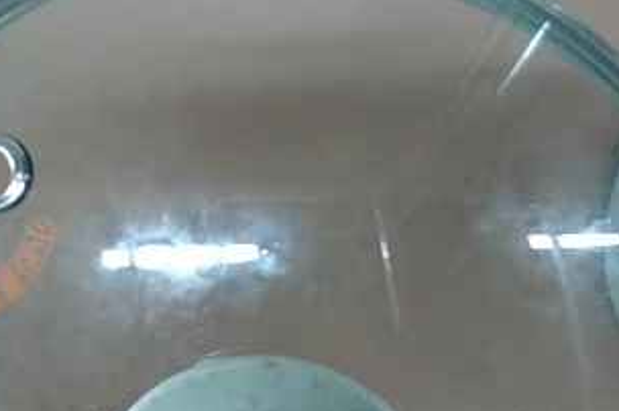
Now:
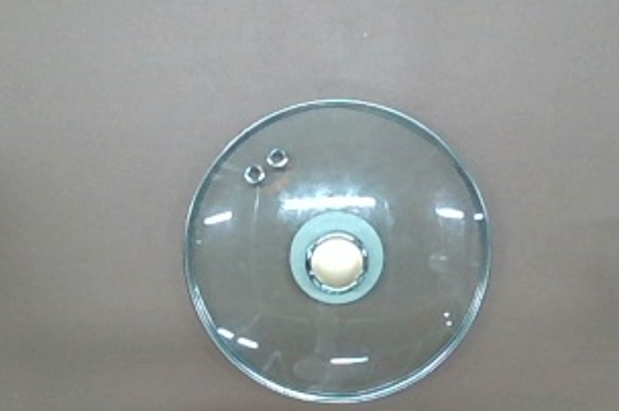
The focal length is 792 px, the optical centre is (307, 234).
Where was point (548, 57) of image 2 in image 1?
out of view
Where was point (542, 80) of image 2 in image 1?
out of view
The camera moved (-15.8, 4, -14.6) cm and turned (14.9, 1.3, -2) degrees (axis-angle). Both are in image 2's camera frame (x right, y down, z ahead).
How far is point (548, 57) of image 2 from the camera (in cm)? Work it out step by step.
Same point in image 1: out of view, so can't triangulate
Estimated depth ≈ 61.8 cm
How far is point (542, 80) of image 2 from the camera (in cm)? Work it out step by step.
Same point in image 1: out of view, so can't triangulate
Estimated depth ≈ 61.9 cm
